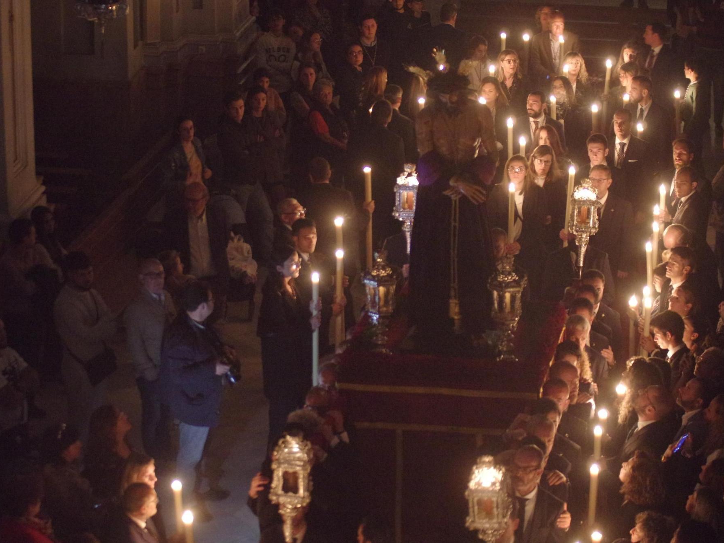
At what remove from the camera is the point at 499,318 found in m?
10.4

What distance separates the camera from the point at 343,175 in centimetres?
1809

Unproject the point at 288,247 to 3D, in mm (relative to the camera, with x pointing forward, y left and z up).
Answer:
(12598, 610, 199)

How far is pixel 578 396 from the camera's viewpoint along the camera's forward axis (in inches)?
447

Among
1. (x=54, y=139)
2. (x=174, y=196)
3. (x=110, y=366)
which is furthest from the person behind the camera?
(x=54, y=139)

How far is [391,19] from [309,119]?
4560 millimetres

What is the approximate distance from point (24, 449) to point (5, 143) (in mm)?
3915

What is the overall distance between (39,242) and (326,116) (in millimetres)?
4906

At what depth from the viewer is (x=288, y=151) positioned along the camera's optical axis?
763 inches

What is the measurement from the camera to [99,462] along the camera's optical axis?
35.1 feet

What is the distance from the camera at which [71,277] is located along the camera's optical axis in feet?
41.2

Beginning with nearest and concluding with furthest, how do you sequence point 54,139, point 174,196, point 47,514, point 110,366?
1. point 47,514
2. point 110,366
3. point 174,196
4. point 54,139

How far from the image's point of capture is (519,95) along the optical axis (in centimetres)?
1945

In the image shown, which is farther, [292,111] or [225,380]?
[292,111]

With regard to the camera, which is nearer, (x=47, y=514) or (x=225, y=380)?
(x=47, y=514)

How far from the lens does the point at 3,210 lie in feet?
48.7

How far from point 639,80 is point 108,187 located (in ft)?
21.2

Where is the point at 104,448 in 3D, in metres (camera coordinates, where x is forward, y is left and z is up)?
(10.68, 1.81, -1.24)

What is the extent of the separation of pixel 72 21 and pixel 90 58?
1.61 ft

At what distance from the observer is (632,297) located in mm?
12802

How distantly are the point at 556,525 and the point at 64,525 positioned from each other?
3.33 metres

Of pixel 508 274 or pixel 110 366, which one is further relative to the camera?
pixel 110 366

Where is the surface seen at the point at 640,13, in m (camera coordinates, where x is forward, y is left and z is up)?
(27.04, -4.94, 4.57)
